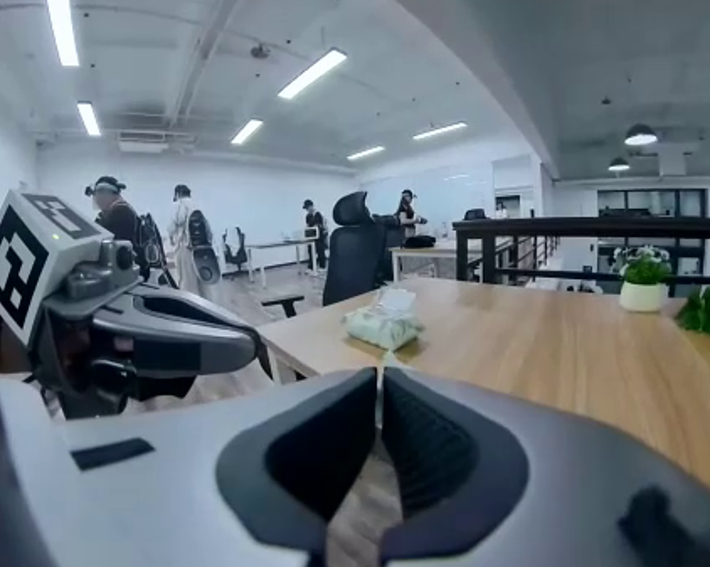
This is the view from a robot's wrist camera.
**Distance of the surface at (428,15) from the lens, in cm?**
88.7 centimeters.

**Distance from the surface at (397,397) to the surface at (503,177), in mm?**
6047 millimeters.

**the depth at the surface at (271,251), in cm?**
581.4 centimeters.

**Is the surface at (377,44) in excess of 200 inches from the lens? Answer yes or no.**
No.

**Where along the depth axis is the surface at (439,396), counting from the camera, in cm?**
8.1 centimeters.

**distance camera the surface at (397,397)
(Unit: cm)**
9.7 centimeters.

